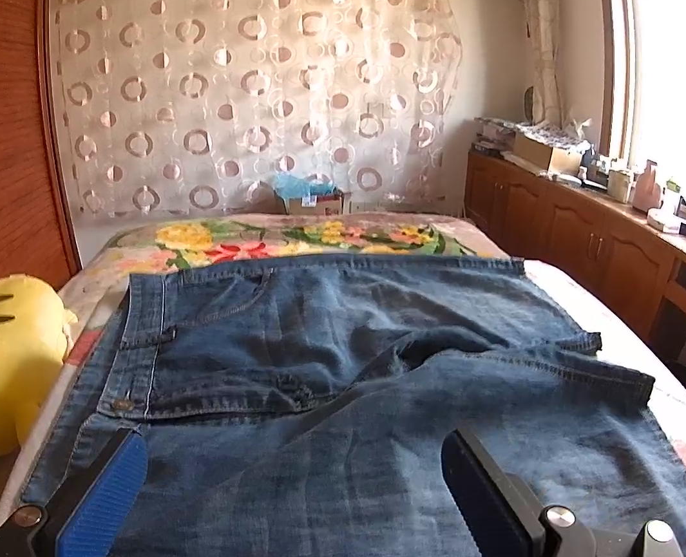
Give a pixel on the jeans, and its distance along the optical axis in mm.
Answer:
[367,413], 255 mm

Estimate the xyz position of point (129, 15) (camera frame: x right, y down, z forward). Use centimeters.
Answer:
(-98.6, -137.6, 146.7)

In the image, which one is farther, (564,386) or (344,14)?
(344,14)

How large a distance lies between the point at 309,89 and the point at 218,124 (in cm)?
50.1

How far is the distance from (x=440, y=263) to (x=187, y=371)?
1.169 ft

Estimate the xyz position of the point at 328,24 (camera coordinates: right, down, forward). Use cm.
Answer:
(-2.8, -132.9, 177.7)

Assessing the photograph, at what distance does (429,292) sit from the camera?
470 mm

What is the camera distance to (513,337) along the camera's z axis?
0.399m

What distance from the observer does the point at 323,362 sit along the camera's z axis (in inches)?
12.98

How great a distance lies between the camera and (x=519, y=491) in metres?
0.075

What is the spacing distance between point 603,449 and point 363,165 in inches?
79.94

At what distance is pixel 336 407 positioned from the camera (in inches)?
10.64

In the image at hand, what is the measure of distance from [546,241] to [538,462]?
5.521 ft

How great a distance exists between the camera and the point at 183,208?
78.90 inches

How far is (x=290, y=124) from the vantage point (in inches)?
77.74

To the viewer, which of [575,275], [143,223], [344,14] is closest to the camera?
[575,275]

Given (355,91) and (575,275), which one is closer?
(575,275)

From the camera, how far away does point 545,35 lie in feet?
5.557
